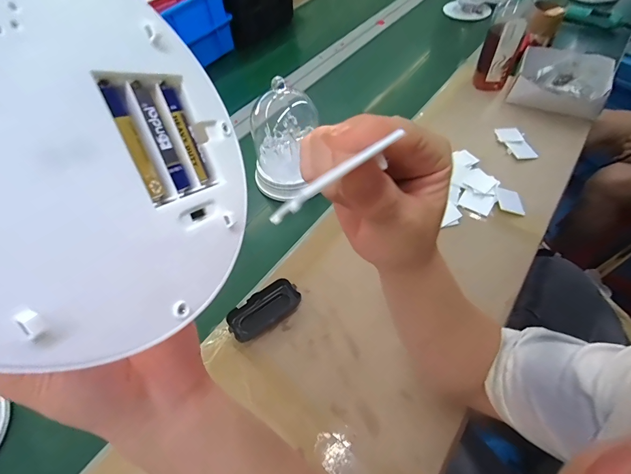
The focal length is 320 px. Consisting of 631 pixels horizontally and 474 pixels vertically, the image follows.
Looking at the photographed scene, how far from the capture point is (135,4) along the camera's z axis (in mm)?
144

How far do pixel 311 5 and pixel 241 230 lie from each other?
1.66 metres

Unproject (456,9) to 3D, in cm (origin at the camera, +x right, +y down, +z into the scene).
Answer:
(48.3, -78.2, 110.5)

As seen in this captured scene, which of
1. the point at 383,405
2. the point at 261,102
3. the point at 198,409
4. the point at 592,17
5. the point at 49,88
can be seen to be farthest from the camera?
the point at 592,17

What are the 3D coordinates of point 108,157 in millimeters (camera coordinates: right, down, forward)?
(-80, -31, 124)

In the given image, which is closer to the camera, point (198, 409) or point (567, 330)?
point (198, 409)

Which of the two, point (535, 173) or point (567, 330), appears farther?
point (535, 173)

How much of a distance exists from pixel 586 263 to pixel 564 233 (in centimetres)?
13.4

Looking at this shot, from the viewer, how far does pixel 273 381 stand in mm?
436

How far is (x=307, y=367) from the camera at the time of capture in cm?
44.5

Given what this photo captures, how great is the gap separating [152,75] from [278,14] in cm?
117.8

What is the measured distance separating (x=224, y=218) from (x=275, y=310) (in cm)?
34.3

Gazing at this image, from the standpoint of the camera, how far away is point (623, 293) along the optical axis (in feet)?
4.60

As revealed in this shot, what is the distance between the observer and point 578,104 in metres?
0.67

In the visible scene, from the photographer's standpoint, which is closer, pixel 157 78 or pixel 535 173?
pixel 157 78

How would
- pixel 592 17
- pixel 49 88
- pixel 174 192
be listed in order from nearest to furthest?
pixel 49 88 → pixel 174 192 → pixel 592 17

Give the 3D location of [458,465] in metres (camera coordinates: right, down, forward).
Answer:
(0.197, 0.315, 0.443)

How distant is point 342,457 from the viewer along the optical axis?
37.9 centimetres

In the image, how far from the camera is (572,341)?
31.5 centimetres

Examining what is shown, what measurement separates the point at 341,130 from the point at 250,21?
46.98 inches

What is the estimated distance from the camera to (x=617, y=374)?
0.801ft

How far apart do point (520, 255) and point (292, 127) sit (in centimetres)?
43.9

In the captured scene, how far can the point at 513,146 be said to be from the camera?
669 millimetres
